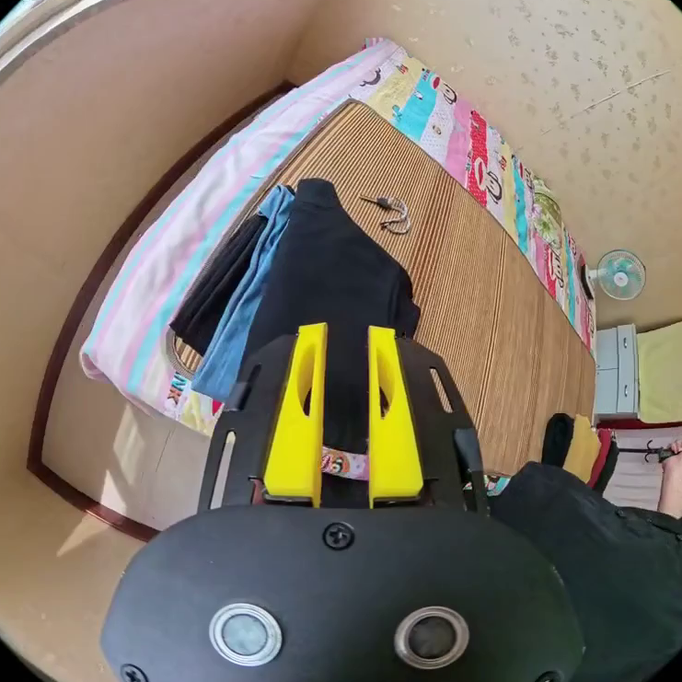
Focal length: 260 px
The point at x=214, y=194 lies at roughly four hundred sixty-eight millimetres from the camera.
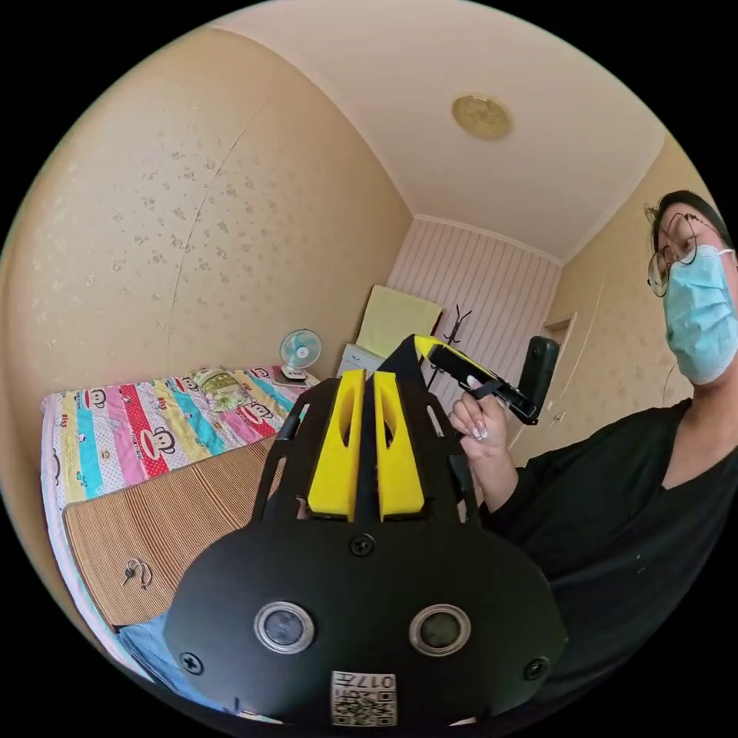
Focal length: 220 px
The point at x=330, y=293 lies at roughly two thousand five hundred ninety-four millimetres from the camera.
